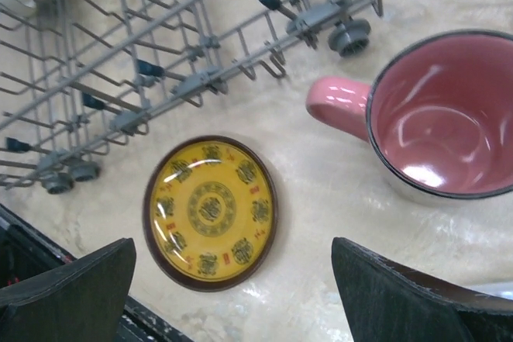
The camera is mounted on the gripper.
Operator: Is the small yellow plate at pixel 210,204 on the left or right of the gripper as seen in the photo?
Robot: left
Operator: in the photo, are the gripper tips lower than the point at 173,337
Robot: no
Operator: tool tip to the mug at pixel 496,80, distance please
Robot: 163 mm
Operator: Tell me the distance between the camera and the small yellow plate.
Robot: 344 mm
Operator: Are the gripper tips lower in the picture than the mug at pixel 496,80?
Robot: yes
